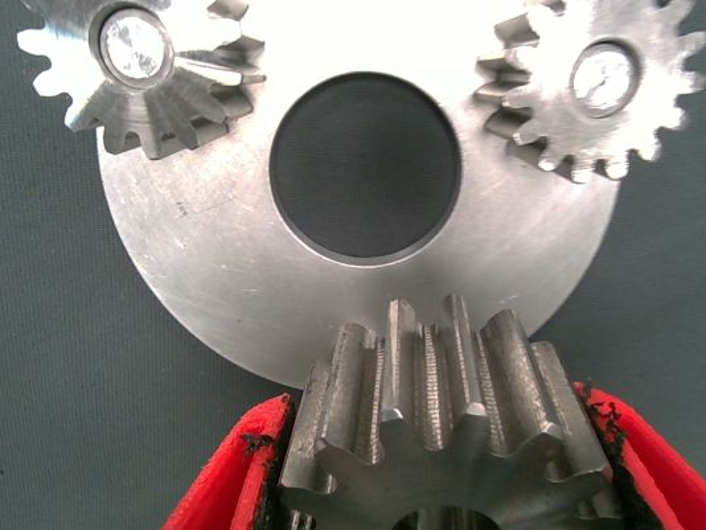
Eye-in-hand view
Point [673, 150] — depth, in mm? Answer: 139
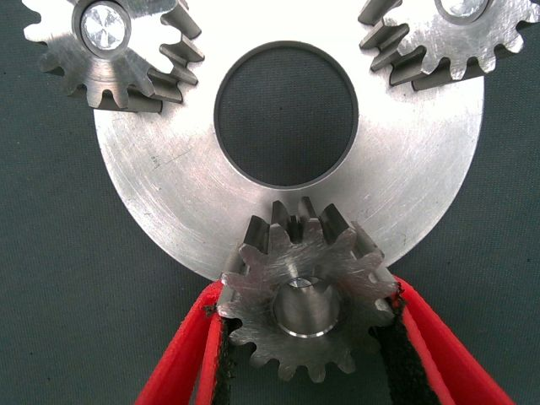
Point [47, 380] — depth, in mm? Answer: 154
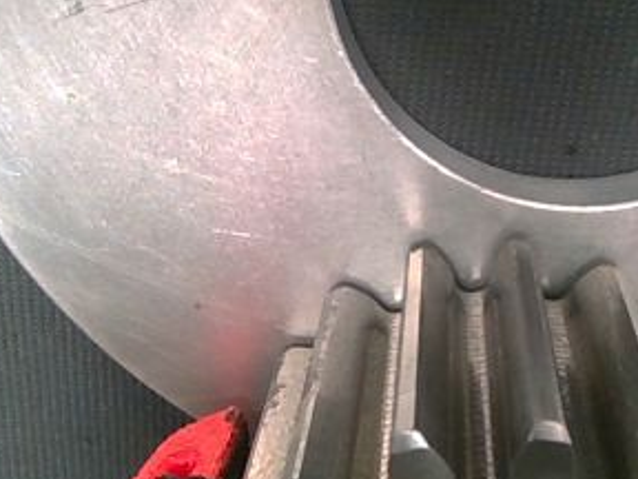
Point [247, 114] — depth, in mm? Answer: 86
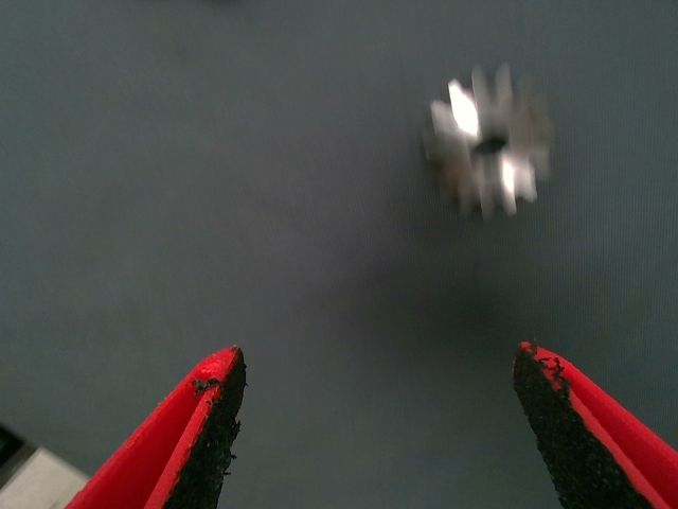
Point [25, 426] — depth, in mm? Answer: 277
